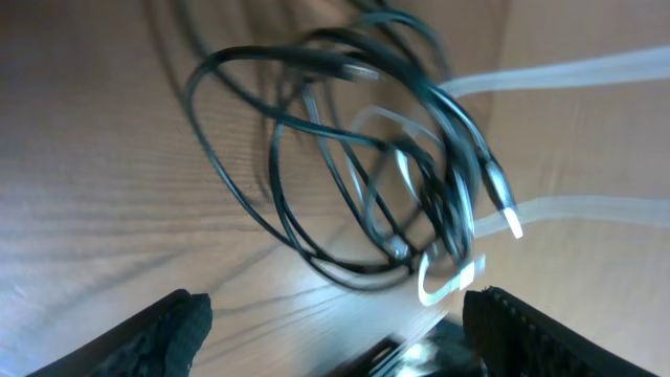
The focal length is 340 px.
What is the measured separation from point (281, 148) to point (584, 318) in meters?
0.783

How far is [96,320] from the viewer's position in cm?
18.6

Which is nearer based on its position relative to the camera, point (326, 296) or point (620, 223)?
point (326, 296)

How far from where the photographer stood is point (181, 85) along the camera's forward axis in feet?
0.659

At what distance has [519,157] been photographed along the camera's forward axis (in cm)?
77.7

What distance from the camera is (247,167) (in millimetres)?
252

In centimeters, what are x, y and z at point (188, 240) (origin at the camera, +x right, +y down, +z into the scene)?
(-9.9, 3.4, 22.4)

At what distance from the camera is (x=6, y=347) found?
15.7cm

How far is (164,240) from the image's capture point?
0.210 metres

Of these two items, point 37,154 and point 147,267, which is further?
point 147,267

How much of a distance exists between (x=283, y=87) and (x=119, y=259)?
0.163 metres

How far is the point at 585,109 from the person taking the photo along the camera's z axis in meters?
0.707

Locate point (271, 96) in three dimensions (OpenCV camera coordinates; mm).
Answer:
(-51, -70, 258)

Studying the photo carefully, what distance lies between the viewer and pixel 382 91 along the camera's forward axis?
389 millimetres

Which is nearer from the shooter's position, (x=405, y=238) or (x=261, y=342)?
(x=261, y=342)

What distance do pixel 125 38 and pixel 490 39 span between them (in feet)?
2.352

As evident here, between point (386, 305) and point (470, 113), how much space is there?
413mm
